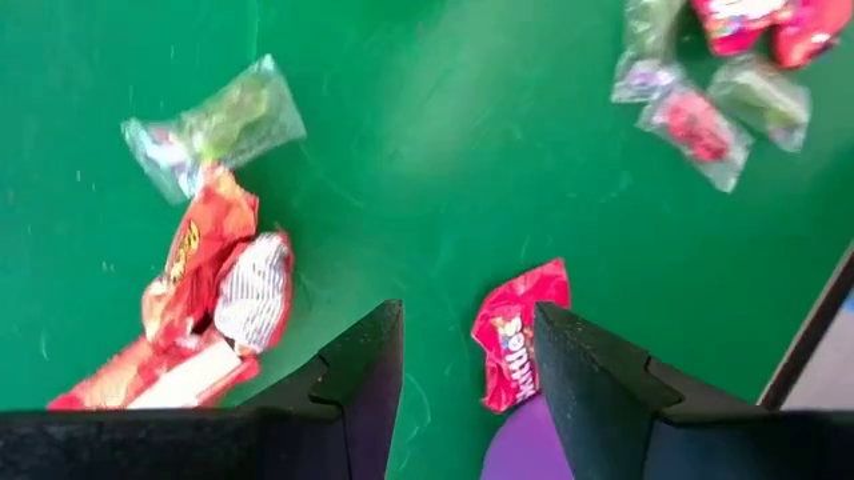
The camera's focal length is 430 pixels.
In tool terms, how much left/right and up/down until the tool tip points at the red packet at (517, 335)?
Right by 37 mm, then down by 74 mm

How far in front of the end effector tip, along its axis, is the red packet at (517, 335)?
About 112 mm

